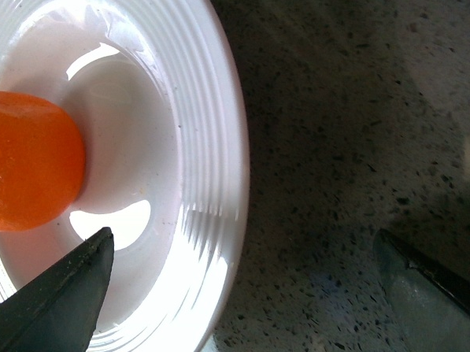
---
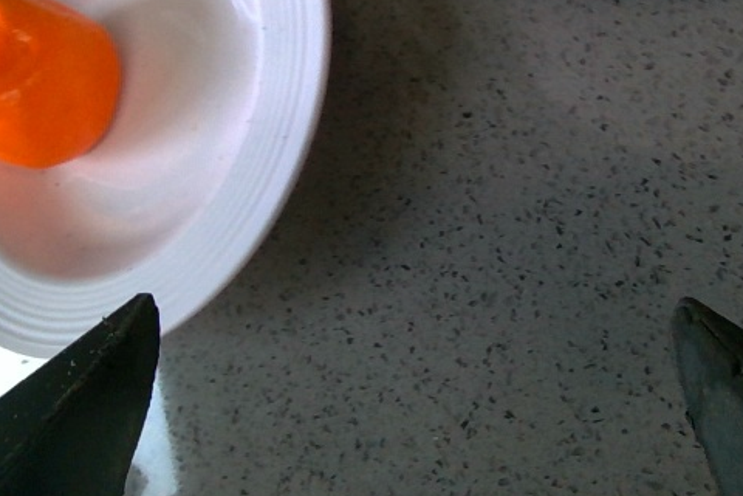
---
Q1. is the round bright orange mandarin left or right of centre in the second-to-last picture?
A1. left

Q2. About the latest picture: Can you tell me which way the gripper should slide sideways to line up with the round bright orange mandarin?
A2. left

